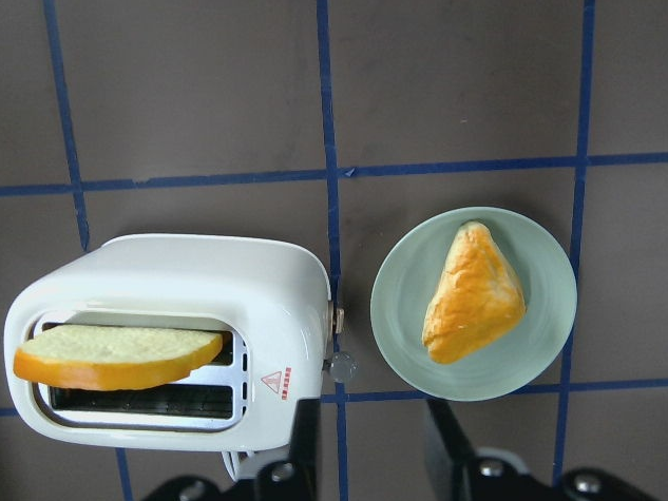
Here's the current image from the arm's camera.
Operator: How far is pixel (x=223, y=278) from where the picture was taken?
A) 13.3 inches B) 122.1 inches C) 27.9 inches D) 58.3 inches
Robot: A
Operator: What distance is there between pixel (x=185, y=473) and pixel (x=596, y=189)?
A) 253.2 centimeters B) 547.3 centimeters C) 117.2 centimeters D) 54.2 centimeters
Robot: D
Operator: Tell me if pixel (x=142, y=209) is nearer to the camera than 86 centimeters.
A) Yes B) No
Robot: A
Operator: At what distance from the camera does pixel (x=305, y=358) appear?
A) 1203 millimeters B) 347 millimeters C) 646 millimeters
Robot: B
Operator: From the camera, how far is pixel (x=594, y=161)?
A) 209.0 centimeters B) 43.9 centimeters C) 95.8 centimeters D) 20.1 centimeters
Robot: B
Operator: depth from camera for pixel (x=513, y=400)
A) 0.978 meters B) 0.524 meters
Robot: B
